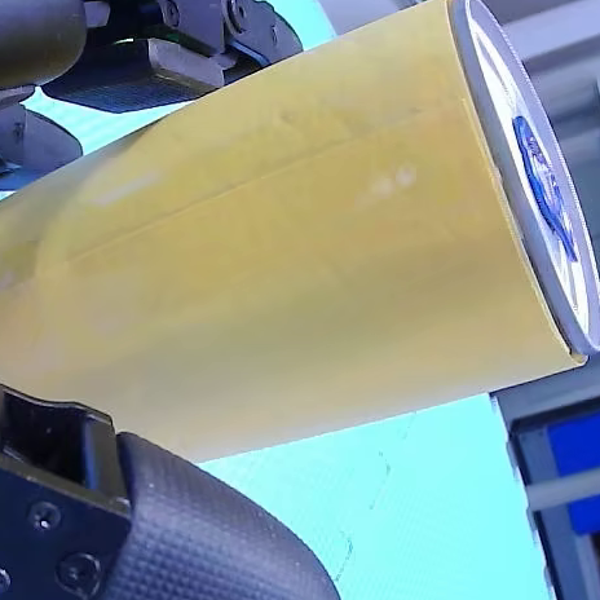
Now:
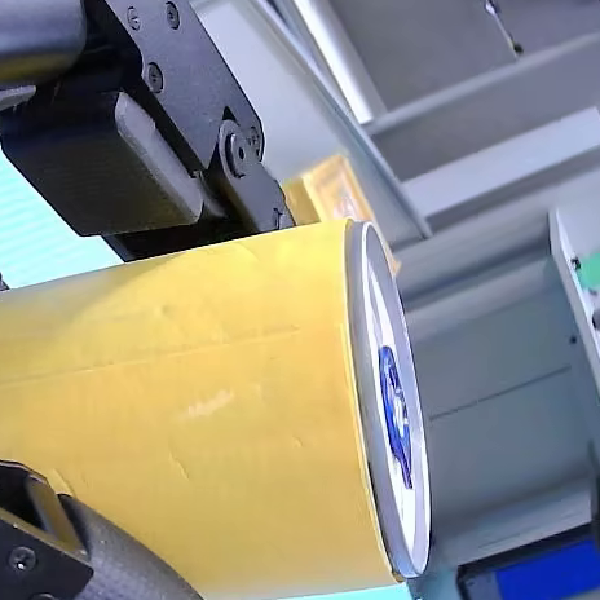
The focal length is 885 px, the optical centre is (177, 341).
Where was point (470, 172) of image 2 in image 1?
[518, 36]
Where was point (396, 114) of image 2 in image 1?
out of view
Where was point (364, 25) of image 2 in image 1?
out of view
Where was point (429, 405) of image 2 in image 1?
hidden
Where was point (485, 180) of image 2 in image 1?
[534, 44]
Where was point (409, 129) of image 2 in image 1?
out of view
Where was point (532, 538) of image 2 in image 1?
[582, 396]
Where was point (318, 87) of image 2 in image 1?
out of view
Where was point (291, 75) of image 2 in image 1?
out of view
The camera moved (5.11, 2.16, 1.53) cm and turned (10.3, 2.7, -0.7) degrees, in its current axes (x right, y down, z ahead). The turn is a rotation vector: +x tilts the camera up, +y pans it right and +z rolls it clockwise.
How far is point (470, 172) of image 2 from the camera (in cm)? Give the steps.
Same point in image 1: (518, 36)
Lens distortion: too large to triangulate
Depth by eye ~ 226.9 cm
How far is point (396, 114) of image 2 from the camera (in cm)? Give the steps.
Same point in image 1: out of view, so can't triangulate
Depth by eye ~ 225.2 cm
